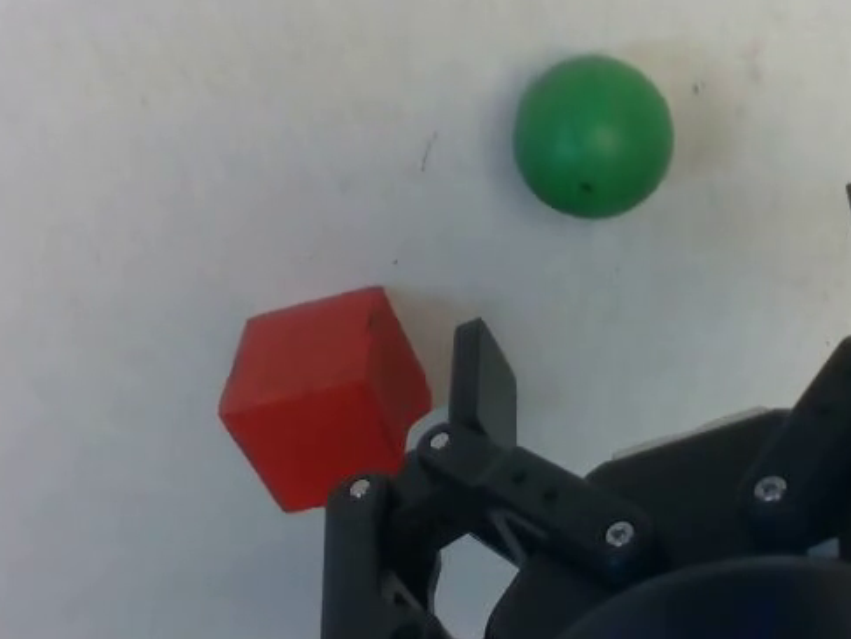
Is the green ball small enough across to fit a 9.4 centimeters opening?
yes
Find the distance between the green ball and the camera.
27.9 centimeters
